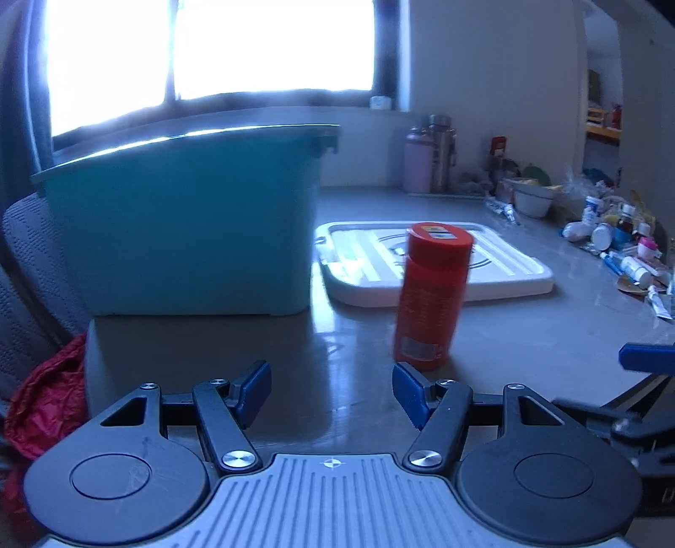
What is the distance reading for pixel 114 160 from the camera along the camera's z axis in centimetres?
19.8

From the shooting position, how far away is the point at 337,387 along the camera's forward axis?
0.229 meters

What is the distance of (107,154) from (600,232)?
0.801m

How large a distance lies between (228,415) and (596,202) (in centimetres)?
81.3

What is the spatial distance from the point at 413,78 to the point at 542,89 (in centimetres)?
54.5

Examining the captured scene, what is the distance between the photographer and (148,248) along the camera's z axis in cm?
24.7

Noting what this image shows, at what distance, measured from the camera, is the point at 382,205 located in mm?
710

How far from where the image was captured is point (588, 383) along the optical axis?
0.208m

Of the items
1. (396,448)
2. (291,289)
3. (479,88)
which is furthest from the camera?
(479,88)

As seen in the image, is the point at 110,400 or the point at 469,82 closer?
the point at 110,400

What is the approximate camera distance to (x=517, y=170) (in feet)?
2.774

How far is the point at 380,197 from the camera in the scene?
776mm

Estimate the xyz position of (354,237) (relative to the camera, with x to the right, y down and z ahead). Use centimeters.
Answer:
(2.6, -6.7, 45.8)

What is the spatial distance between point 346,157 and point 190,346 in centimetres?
75.8

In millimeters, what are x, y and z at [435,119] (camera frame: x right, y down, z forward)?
(288, -480, 803)

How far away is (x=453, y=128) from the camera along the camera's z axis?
81.4cm

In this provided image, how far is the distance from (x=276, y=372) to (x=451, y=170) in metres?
0.860

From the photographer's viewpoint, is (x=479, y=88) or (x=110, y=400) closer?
(x=110, y=400)

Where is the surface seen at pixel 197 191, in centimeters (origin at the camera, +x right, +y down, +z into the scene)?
(-11.1, -7.3, 22.5)

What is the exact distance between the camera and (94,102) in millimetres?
724

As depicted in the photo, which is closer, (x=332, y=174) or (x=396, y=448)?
(x=396, y=448)

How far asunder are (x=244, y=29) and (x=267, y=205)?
3.207 feet

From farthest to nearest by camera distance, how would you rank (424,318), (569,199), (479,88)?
(479,88) → (569,199) → (424,318)
